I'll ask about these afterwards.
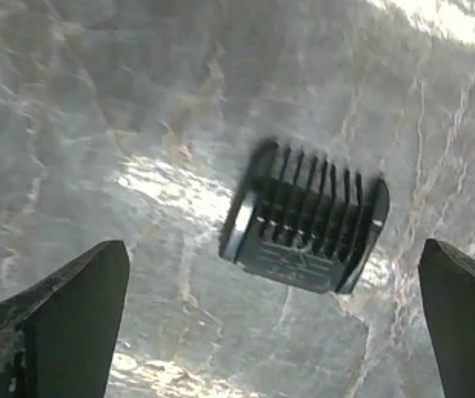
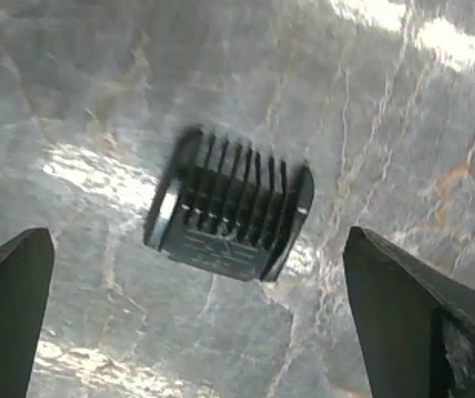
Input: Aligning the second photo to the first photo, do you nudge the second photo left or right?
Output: right
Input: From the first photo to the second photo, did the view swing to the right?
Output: yes
